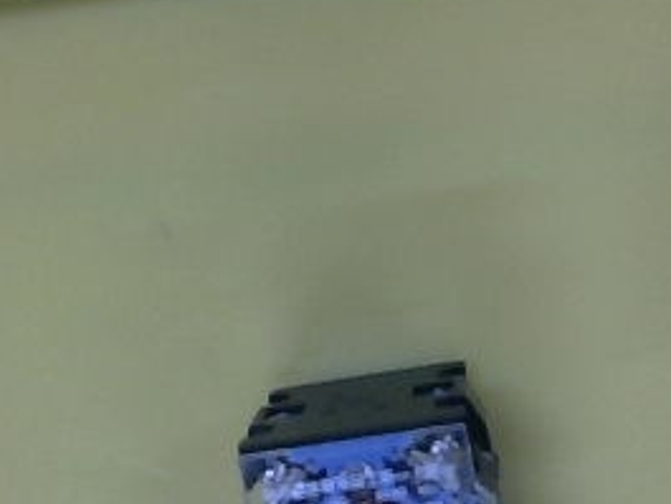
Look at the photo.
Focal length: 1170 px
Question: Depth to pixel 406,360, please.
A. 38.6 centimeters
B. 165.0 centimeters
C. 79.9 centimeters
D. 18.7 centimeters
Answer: D.

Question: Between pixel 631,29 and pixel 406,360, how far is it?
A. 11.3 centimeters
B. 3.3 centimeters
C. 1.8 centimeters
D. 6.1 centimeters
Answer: D.

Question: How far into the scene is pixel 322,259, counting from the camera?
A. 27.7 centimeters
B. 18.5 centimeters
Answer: B.

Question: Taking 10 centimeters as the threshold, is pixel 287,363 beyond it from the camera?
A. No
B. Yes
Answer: B.

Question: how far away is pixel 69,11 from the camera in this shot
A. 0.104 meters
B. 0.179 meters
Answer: B.

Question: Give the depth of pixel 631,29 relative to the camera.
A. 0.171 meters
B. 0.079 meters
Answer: A.

